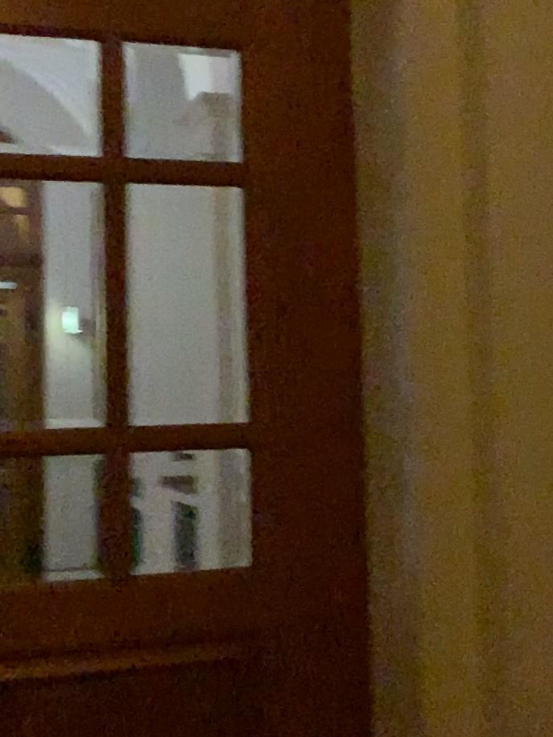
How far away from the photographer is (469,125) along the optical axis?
312 centimetres

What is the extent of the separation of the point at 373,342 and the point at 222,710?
1015 mm

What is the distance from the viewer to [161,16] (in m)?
3.36

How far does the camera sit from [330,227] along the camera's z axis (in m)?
3.41

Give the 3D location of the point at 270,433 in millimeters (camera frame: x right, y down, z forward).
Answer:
(-15, 168, 3396)

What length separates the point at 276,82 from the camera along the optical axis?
3.43m

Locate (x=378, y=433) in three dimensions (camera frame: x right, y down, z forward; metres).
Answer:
(0.26, 0.17, 3.32)

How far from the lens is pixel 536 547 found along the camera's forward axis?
3042 millimetres

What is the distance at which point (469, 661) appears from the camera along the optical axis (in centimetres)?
307

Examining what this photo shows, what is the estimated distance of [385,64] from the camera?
10.6 feet

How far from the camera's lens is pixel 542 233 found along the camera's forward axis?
10.0 ft

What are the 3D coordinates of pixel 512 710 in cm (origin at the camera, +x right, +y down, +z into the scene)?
(55, 80, 304)

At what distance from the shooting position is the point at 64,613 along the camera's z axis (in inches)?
128
